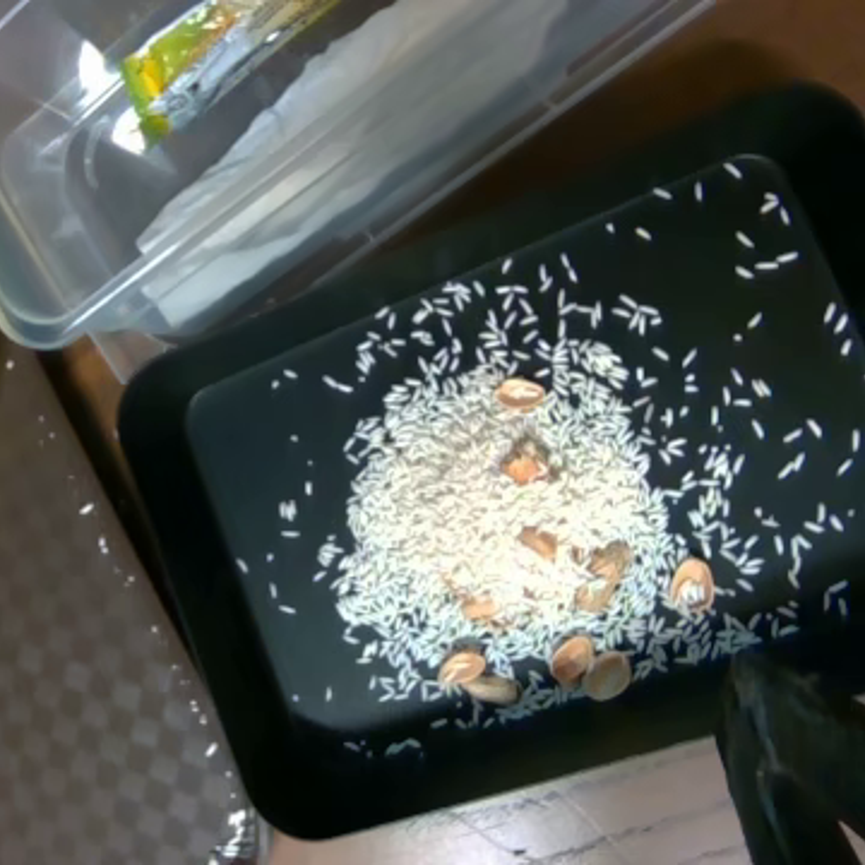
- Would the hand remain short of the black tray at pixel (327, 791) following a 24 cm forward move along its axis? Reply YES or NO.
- NO
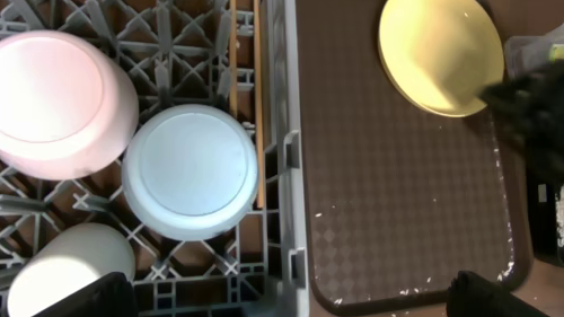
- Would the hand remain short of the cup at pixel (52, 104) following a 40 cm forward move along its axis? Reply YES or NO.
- NO
